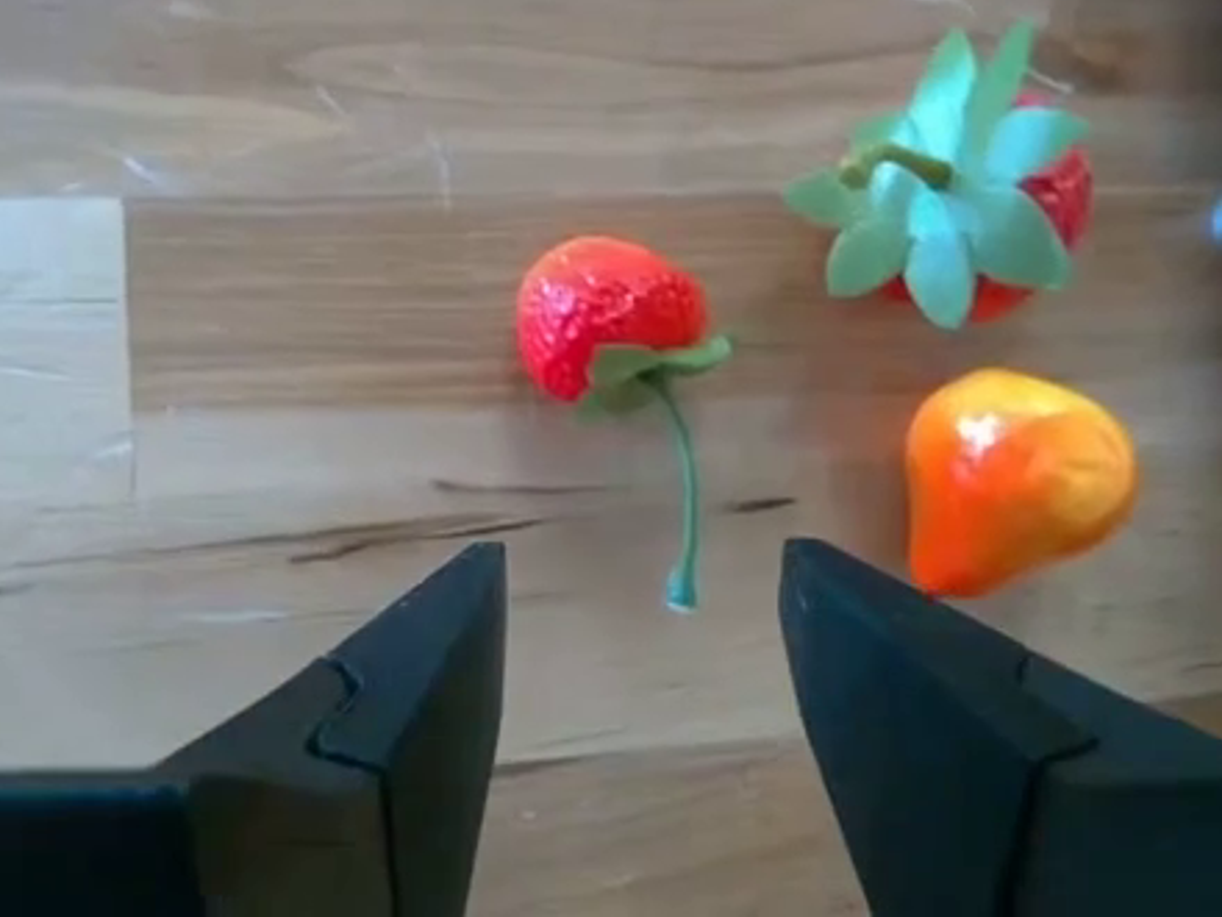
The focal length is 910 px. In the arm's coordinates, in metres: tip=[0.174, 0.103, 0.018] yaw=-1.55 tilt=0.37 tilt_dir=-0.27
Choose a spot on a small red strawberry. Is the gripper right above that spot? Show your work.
Small red strawberry: pixel (601, 315)
Going straight down, the gripper lands at: (618, 532)
Offset right in the picture ≈ -0.004 m
Offset up in the picture ≈ 0.032 m
Picture right, in the arm's axes = (cos(yaw), sin(yaw)) = (cos(-1.55), sin(-1.55)) = (0.021, -1.000)
Picture up, in the arm's axes = (-sin(yaw), cos(yaw)) = (1.000, 0.021)
Move = offset right · picture right + offset up · picture up = -0.004 · (0.021, -1.000) + 0.032 · (1.000, 0.021) = (0.032, 0.005) m
New position = tip + move = (0.174, 0.103) + (0.032, 0.005) = (0.206, 0.108) m
Length of the move = √(0.032² + 0.005²) = 0.032 m
Lined up (within 0.02 m)? 0.032 ≥ 0.02, so no
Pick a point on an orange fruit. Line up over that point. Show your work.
Orange fruit: pixel (1017, 482)
Going straight down, the gripper lands at: (618, 532)
Offset right in the picture ≈ 0.052 m
Offset up in the picture ≈ 0.009 m
Picture right, in the arm's axes = (cos(yaw), sin(yaw)) = (cos(-1.55), sin(-1.55)) = (0.021, -1.000)
Picture up, in the arm's axes = (-sin(yaw), cos(yaw)) = (1.000, 0.021)
Move = offset right · picture right + offset up · picture up = 0.052 · (0.021, -1.000) + 0.009 · (1.000, 0.021) = (0.010, -0.052) m
New position = tip + move = (0.174, 0.103) + (0.010, -0.052) = (0.184, 0.051) m
Length of the move = √(0.010² + (-0.052)²) = 0.053 m
Lined up before the move (within 0.02 m)? 0.053 ≥ 0.02, so no
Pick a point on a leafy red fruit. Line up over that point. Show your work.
Leafy red fruit: pixel (953, 195)
Going straight down, the gripper lands at: (618, 532)
Offset right in the picture ≈ 0.043 m
Offset up in the picture ≈ 0.048 m
Picture right, in the arm's axes = (cos(yaw), sin(yaw)) = (cos(-1.55), sin(-1.55)) = (0.021, -1.000)
Picture up, in the arm's axes = (-sin(yaw), cos(yaw)) = (1.000, 0.021)
Move = offset right · picture right + offset up · picture up = 0.043 · (0.021, -1.000) + 0.048 · (1.000, 0.021) = (0.049, -0.042) m
New position = tip + move = (0.174, 0.103) + (0.049, -0.042) = (0.223, 0.061) m
Length of the move = √(0.049² + (-0.042)²) = 0.065 m
Lined up before the move (within 0.02 m)? 0.065 ≥ 0.02, so no
